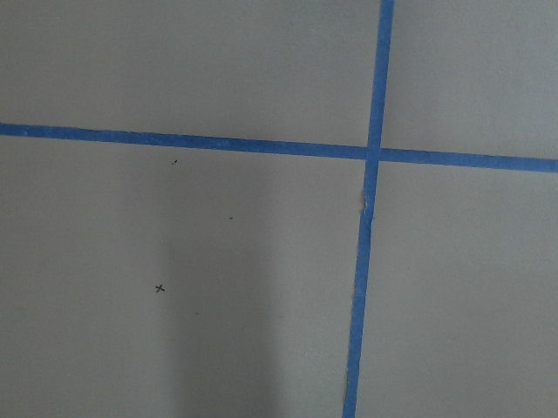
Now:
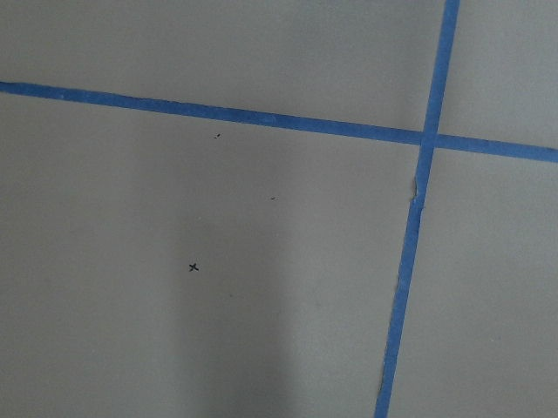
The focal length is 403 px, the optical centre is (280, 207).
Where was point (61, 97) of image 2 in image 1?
[24, 133]
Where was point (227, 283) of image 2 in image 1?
[193, 301]
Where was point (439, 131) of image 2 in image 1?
[382, 146]
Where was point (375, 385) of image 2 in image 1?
[340, 391]
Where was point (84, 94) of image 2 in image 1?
[45, 129]
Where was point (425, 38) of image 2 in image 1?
[363, 60]
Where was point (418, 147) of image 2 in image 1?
[363, 161]
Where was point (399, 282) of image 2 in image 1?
[356, 290]
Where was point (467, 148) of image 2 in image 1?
[410, 160]
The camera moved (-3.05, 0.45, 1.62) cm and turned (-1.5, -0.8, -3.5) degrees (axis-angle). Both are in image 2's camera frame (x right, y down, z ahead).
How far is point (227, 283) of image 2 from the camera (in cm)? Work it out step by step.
Match in image 1: (193, 301)
Lens distortion: small
Without the rotation = (193, 301) rotated by (1.5, 0.8, 3.5) degrees = (194, 284)
Disparity in x = 194 − 227 = -33 px
Pixels from centre = 194 − 280 = -86 px
Depth = (focal length × move right − pixels from centre × move ahead) ÷ disparity = (403 × (-3.05) − (-86) × 1.62) ÷ (-33) = (-1229.15 − (-139.32)) ÷ (-33) = -1089.83 ÷ (-33) = 33.0 cm
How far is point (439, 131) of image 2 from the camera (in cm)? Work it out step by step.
Match in image 1: (382, 146)
Lens distortion: small
Without the rotation = (382, 146) rotated by (1.5, 0.8, 3.5) degrees = (392, 141)
Disparity in x = 392 − 439 = -47 px
Pixels from centre = 392 − 280 = 112 px
Depth = (focal length × move right − pixels from centre × move ahead) ÷ disparity = (403 × (-3.05) − 112 × 1.62) ÷ (-47) = (-1229.15 − 181.44) ÷ (-47) = -1410.59 ÷ (-47) = 30.0 cm
